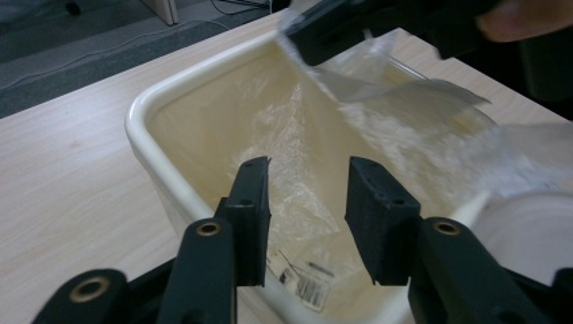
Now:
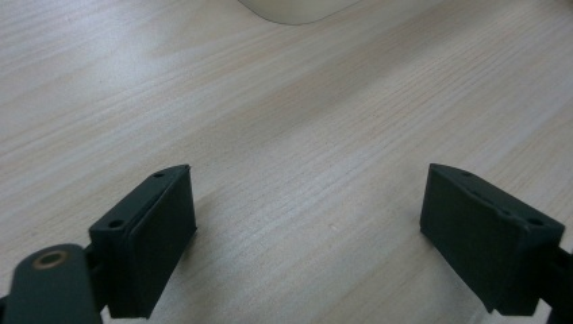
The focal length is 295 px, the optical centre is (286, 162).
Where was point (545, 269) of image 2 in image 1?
on the gripper
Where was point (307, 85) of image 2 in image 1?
out of view
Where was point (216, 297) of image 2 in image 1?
out of view
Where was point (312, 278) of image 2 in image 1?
out of view
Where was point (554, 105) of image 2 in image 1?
out of view
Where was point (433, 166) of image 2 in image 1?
on the gripper
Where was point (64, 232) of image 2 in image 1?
out of view
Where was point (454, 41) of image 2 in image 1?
out of view
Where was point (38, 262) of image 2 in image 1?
on the gripper
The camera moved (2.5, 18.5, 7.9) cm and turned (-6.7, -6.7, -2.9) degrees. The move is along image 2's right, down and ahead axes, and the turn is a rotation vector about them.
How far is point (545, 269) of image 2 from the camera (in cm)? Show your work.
In image 1: it moves with the camera, so can't triangulate
Depth by eye ≈ 6.0 cm
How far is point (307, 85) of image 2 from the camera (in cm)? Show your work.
In image 1: out of view, so can't triangulate
Depth by eye ≈ 13.6 cm
